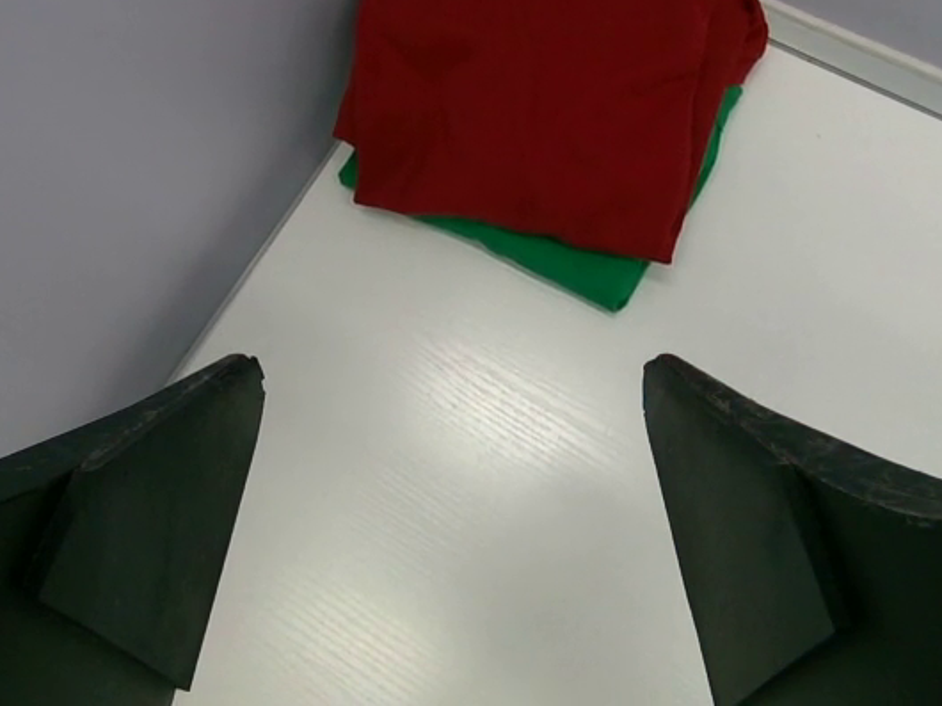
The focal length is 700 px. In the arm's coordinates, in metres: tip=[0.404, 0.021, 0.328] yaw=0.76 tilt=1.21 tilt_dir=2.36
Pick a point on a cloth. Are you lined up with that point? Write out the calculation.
Cloth: pixel (601, 278)
Going straight down, the gripper lands at: (510, 464)
Error right in the image: about 0.061 m
Error up in the image: about 0.114 m
Image right, in the arm's axes = (cos(yaw), sin(yaw)) = (cos(0.76), sin(0.76)) = (0.725, 0.689)
Image up, in the arm's axes = (-sin(yaw), cos(yaw)) = (-0.689, 0.725)
Move = error right * image right + error up * image up = 0.061 * (0.725, 0.689) + 0.114 * (-0.689, 0.725) = (-0.034, 0.125) m
New position = tip + move = (0.404, 0.021) + (-0.034, 0.125) = (0.370, 0.146) m
Length of the move = sqrt((-0.034)^2 + 0.125^2) = 0.130 m
Lined up (within 0.02 m)? 0.130 >= 0.02, so no
